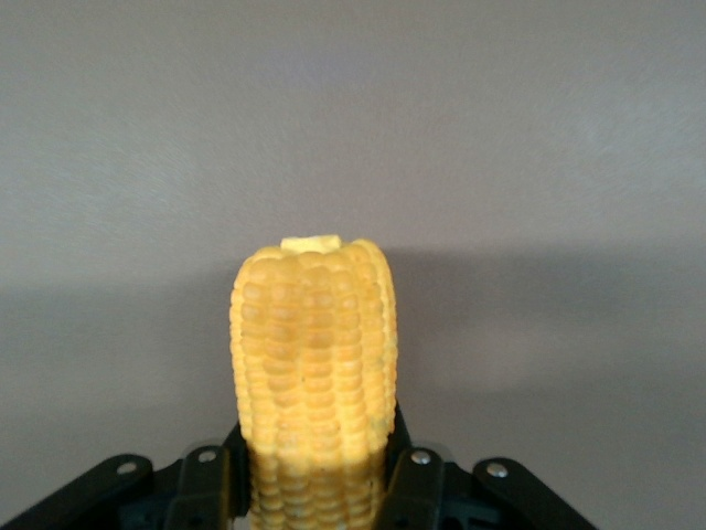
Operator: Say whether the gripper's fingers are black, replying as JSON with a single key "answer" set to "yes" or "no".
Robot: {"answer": "yes"}
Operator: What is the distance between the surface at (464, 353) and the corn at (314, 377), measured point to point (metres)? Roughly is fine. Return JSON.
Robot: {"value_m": 0.08}
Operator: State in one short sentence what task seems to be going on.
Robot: A gripper seems to be holding or picking up a piece of corn.
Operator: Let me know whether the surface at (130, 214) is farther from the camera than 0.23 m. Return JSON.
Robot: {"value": false}
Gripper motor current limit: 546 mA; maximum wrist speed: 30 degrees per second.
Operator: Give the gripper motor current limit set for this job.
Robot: 546 mA
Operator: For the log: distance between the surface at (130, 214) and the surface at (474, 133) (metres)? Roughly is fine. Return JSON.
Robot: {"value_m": 0.14}
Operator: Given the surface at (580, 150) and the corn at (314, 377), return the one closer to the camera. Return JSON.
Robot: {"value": "corn at (314, 377)"}
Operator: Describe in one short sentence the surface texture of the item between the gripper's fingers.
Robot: It is bumpy, with rounded kernels lined up in rows.
